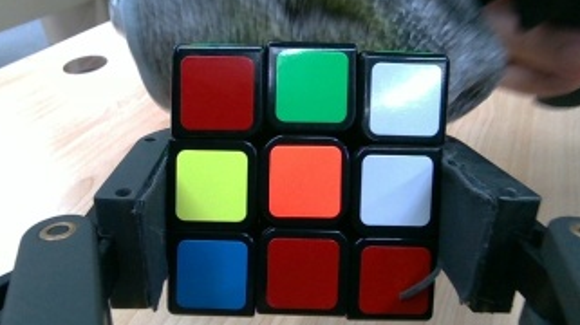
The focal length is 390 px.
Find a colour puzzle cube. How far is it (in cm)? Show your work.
Location: (309, 120)
Opposite edges: (169, 175), (438, 184)
Span in pixels = sqrt((438 - 169)^2 + (184 - 175)^2) = 269 px
Actual span: about 5.9 cm
Distance from the camera = focal length * actual span / span in pixels = 390 * 5.9 / 269 = 8.6 cm
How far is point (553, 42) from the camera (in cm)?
16.1
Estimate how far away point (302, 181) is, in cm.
8.8
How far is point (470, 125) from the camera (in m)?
0.322
